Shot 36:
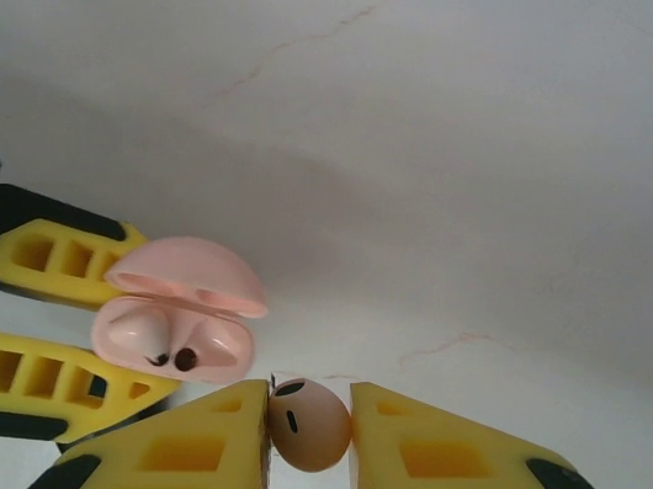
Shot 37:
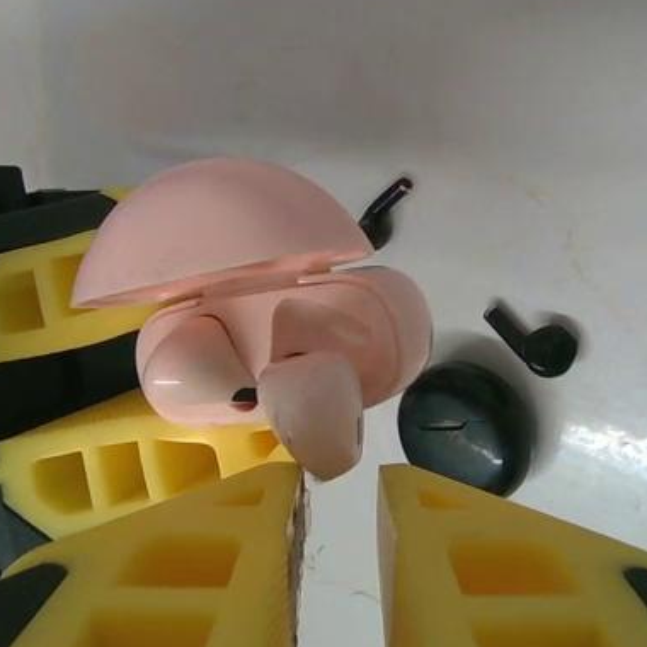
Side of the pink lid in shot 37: left.
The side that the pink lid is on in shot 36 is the left.
